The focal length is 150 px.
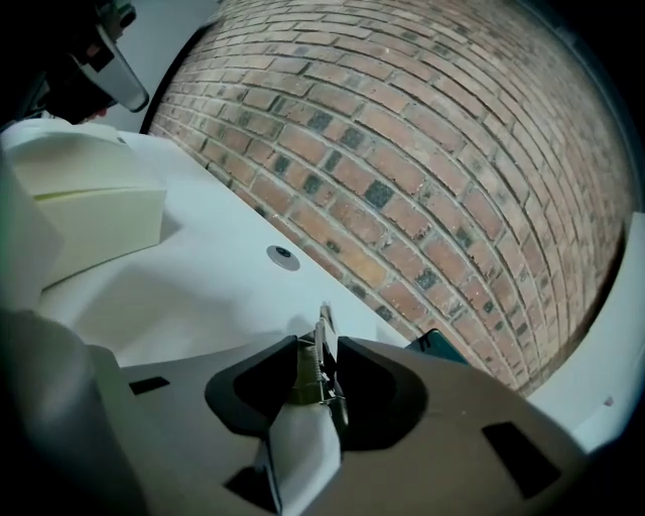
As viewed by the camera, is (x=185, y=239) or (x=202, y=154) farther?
(x=202, y=154)

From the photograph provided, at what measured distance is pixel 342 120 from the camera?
0.745ft

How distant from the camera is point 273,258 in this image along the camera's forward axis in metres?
0.217

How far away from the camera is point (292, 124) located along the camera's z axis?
25.1 centimetres

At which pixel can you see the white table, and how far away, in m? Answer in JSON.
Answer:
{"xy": [191, 292], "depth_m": 0.104}

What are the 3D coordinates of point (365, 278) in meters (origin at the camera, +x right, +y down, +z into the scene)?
(0.087, 0.037, 0.297)

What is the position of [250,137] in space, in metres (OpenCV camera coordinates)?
(-0.167, -0.288, 0.281)

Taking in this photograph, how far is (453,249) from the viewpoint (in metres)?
0.235

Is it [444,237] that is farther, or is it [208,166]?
[208,166]

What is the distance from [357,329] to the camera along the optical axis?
203 mm

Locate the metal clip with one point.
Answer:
(323, 355)

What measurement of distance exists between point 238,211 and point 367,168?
25.4cm

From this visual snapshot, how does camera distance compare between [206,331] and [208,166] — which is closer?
[206,331]

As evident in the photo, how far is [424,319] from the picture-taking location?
0.930 ft

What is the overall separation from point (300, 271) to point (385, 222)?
173 mm

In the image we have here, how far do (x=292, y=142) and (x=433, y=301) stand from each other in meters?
0.438

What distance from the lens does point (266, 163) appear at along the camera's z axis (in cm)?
28.9

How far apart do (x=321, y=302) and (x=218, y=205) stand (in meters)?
0.250

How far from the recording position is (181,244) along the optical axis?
0.129 meters
